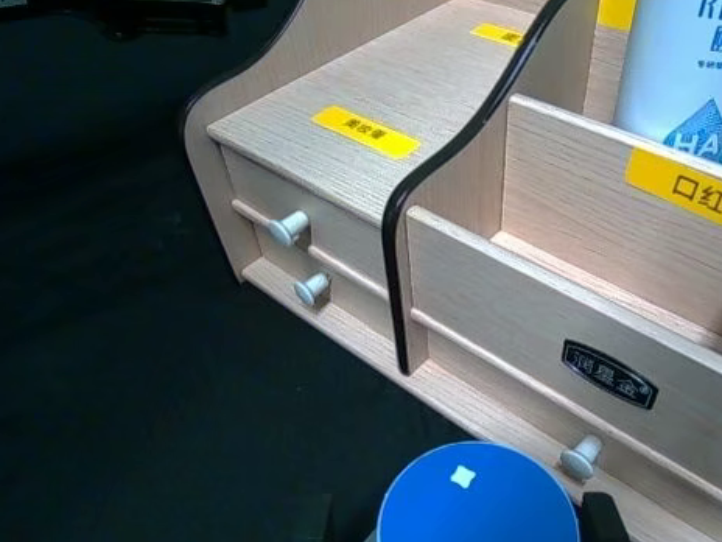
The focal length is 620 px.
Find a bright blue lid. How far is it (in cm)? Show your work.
Pixel: (475, 522)
Endpoints: (377, 538), (578, 538)
Span in pixels = 578 - 377 = 201 px
Actual span ≈ 5.3 cm
Depth = focal length * actual span / span in pixels = 620 * 5.3 / 201 = 16.3 cm
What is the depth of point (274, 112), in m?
0.258
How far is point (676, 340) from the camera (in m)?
0.156
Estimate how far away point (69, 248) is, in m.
0.333
